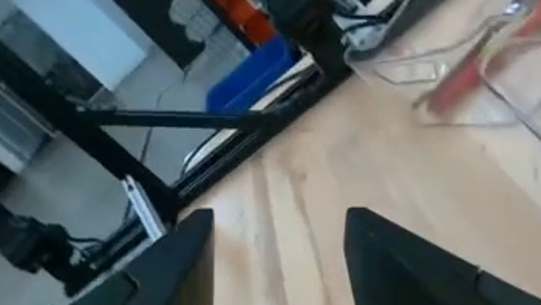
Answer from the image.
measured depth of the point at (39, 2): 476.1 cm
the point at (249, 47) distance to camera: 282.4 cm
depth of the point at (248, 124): 77.2 cm
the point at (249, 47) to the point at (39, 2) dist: 307.3 cm
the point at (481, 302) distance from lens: 6.6 cm
